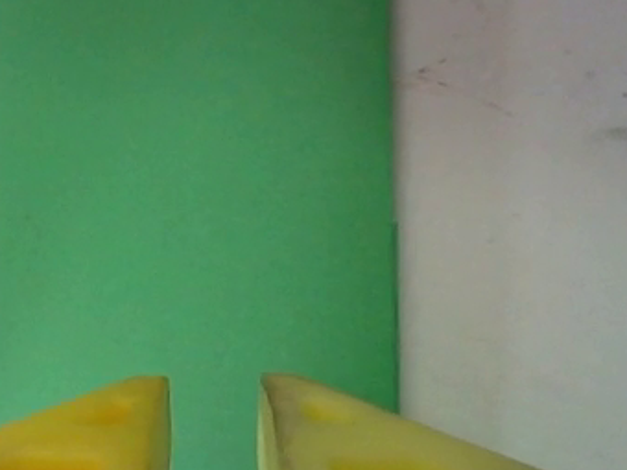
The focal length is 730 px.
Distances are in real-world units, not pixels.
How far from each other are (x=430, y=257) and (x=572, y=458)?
1.41 inches

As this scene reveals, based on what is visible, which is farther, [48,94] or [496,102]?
[48,94]

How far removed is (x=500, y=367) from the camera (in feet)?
0.401

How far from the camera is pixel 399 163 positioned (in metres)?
0.127

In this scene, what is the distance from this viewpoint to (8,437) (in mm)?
73

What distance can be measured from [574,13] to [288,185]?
0.055 m

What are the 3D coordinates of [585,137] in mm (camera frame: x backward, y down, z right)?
(-117, -15, 41)

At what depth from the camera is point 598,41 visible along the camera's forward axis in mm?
115

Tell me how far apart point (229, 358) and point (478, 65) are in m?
0.069

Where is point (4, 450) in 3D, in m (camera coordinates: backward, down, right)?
(-0.071, 0.021, -0.031)

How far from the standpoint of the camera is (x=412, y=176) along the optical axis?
12.6cm

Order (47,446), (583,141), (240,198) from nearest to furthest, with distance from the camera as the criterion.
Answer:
(47,446) < (583,141) < (240,198)

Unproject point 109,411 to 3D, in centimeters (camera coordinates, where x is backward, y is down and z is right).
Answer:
(-8.1, 2.0, -2.3)

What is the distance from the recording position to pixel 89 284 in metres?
0.150

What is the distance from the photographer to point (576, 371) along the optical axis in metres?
0.119

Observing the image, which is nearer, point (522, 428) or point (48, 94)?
point (522, 428)

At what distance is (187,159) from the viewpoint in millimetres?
141

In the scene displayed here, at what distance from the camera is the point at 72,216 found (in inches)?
5.95

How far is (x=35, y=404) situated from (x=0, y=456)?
92mm

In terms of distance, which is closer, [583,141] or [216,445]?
[583,141]

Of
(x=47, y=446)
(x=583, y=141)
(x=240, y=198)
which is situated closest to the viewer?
(x=47, y=446)

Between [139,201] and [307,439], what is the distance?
0.267 feet

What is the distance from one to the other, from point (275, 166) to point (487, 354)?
48 millimetres
